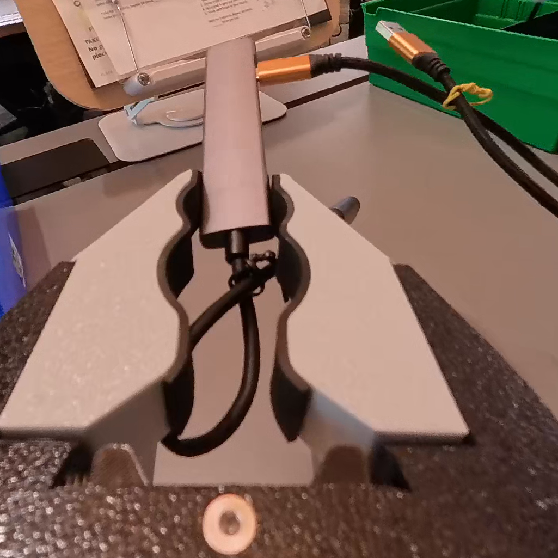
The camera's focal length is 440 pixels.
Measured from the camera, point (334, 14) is 48.4 cm away.
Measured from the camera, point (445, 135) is 47.5 cm away.
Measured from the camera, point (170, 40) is 38.6 cm away.
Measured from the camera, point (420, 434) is 7.0 cm away.
